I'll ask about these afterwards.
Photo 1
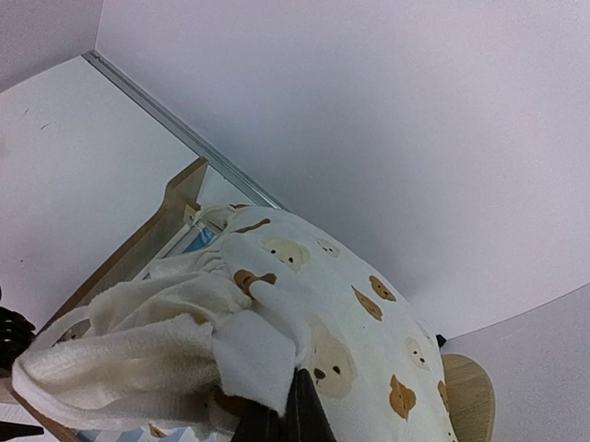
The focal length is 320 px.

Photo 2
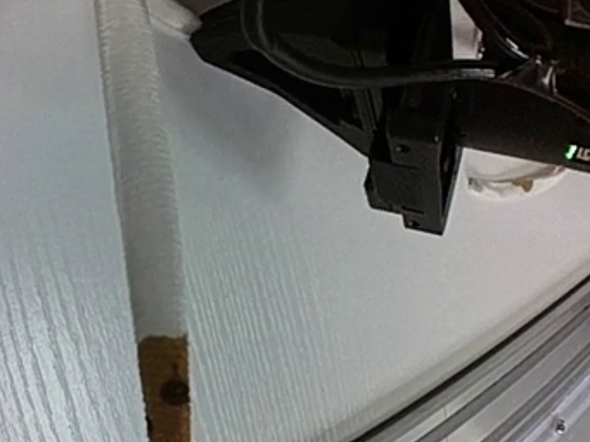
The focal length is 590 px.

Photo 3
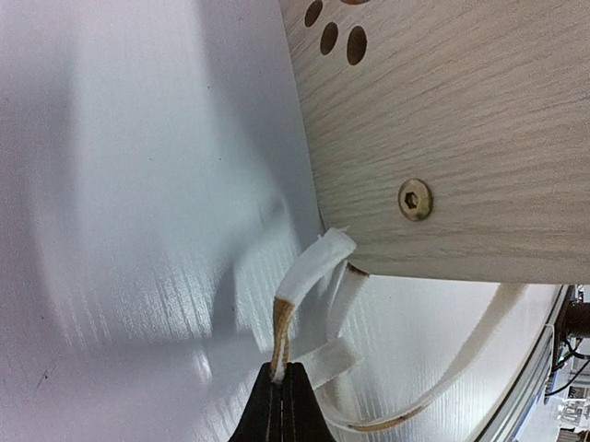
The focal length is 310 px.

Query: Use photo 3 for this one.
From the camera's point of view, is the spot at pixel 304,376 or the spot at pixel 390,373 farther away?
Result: spot at pixel 390,373
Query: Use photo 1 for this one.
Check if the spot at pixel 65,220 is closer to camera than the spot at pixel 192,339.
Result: No
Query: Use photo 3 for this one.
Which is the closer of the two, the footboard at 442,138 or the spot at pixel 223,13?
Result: footboard at 442,138
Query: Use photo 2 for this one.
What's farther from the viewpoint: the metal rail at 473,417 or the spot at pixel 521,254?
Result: spot at pixel 521,254
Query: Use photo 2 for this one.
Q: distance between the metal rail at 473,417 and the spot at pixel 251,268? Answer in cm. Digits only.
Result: 17
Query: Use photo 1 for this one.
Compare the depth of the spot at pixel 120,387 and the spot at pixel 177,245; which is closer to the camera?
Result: spot at pixel 120,387
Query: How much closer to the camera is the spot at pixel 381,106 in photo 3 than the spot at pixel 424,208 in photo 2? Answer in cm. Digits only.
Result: 9
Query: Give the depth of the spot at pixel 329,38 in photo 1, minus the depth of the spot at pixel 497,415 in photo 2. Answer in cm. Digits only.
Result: 8
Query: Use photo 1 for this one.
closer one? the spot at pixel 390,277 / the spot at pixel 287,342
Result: spot at pixel 287,342
